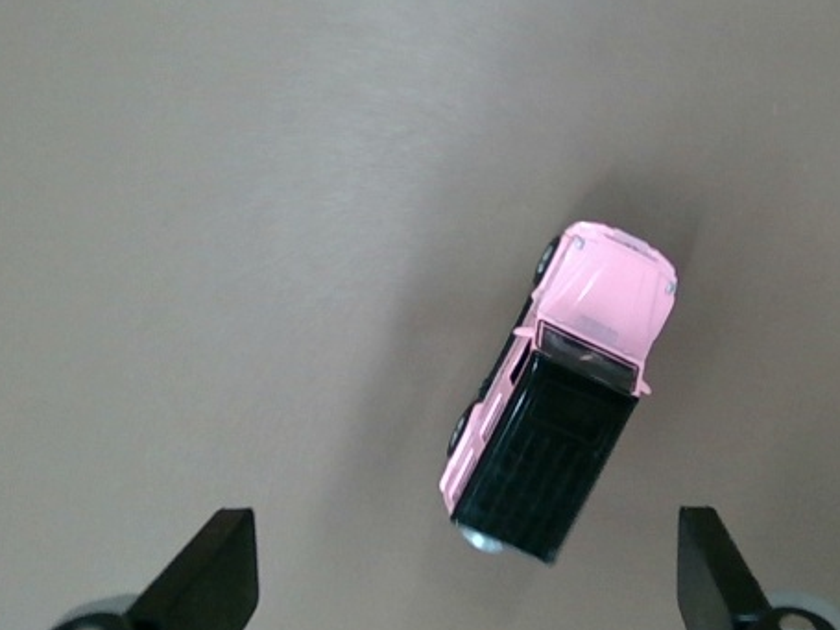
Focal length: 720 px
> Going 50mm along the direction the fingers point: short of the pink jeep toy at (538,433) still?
yep
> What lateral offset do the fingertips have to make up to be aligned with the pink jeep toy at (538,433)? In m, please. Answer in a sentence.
Measured left/right from the fingertips, the pink jeep toy at (538,433) sits 0.019m right.
